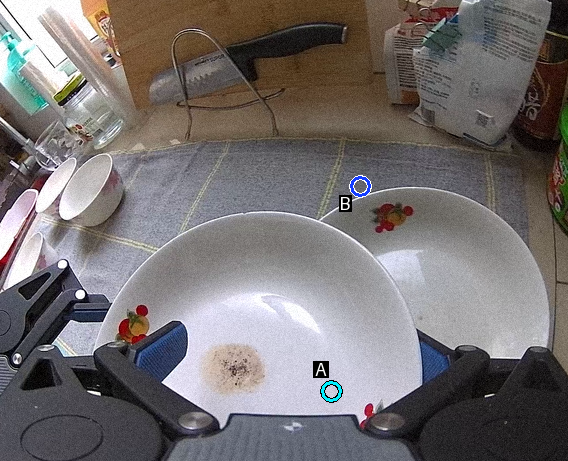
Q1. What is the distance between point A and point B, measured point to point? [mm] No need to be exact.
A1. Somewhere around 198 mm.

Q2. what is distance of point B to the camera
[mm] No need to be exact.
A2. Looks like 285 mm.

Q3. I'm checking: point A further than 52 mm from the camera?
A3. yes

